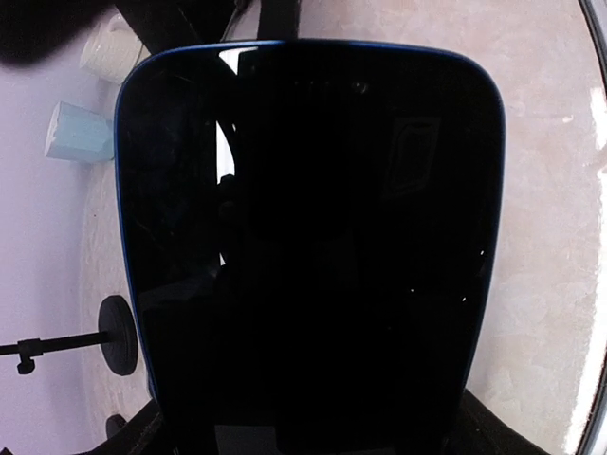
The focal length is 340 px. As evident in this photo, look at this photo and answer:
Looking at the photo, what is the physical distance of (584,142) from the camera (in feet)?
0.414

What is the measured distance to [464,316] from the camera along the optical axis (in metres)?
0.060

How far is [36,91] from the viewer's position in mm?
450

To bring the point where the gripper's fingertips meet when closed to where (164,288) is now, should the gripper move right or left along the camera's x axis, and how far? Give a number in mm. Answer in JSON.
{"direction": "left", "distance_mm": 28}

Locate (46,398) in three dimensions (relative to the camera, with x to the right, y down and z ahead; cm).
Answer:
(-51.5, 34.1, 46.9)

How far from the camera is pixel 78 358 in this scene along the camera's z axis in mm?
537

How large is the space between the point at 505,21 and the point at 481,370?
0.204 m

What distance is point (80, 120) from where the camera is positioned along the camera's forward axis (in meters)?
0.385

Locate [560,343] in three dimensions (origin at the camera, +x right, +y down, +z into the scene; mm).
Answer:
(129, 58, 127)

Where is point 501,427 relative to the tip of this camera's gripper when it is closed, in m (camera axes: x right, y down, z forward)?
(0.041, -0.008, -0.040)

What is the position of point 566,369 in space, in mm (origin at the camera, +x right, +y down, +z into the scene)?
(133, 72, 123)

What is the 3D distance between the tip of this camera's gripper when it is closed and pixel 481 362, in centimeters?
11.1

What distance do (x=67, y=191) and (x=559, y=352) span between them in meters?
0.714

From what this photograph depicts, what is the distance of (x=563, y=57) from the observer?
13.1cm

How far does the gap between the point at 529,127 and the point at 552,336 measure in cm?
10.9

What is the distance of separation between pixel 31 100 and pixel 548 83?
0.727m

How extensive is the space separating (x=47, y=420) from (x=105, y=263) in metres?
0.406

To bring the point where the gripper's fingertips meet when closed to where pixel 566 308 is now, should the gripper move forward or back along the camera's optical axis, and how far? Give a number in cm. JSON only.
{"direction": "forward", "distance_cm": 3.3}

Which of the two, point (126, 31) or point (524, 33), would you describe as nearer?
point (524, 33)

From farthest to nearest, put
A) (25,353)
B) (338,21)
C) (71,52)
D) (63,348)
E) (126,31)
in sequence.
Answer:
(71,52), (126,31), (63,348), (25,353), (338,21)

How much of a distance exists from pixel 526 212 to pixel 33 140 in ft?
2.314

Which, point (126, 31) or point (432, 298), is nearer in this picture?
point (432, 298)

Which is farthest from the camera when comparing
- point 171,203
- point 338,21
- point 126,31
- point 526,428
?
point 126,31

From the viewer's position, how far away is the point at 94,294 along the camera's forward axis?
477mm

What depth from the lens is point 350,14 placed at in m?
0.220

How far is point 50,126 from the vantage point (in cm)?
39.8

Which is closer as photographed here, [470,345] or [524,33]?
[470,345]
